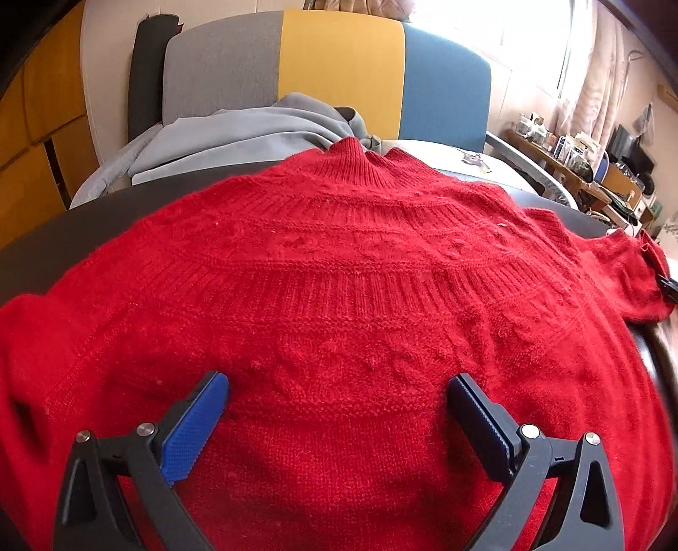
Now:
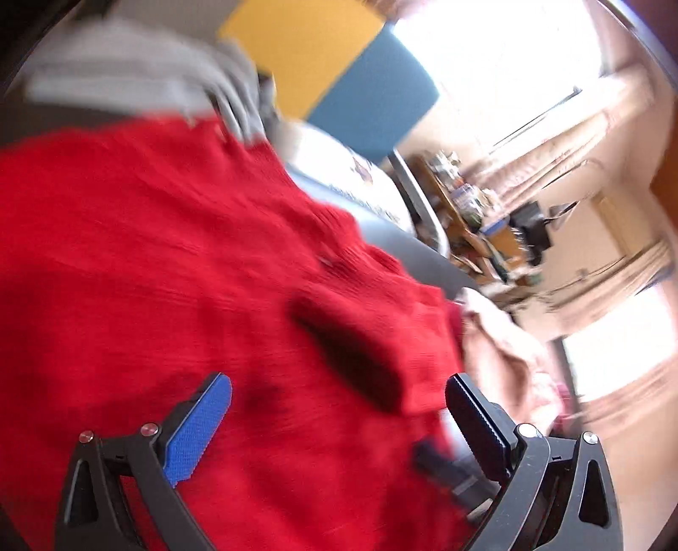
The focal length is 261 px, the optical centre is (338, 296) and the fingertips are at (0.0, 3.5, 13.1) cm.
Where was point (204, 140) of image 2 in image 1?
[353, 155]
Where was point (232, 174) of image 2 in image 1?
[391, 177]
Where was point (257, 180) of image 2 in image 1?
[413, 177]
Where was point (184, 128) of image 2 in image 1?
[322, 154]
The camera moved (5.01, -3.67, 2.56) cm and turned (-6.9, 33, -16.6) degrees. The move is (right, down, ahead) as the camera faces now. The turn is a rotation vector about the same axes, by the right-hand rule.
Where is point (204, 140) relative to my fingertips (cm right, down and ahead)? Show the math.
Match in image 1: (353, 155)
Lens distortion: too large to triangulate
Depth by eye ≈ 17.1 cm
Right of the camera ≈ -11.4 cm
Down from the camera ≈ -13.4 cm
Offset = (right, down, depth) - fingertips = (-11.4, -13.4, 17.1) - (0.0, 3.5, 13.1) = (-11.4, -16.9, 4.0) cm
Would the fingertips close on that exact spot? no
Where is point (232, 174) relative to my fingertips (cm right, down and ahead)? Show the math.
Match in image 1: (391, 177)
Lens distortion: too large to triangulate
Depth by eye ≈ 19.4 cm
Right of the camera ≈ -9.2 cm
Down from the camera ≈ -10.5 cm
Offset = (right, down, depth) - fingertips = (-9.2, -10.5, 19.4) - (0.0, 3.5, 13.1) = (-9.2, -14.0, 6.3) cm
Would the fingertips close on that exact spot? no
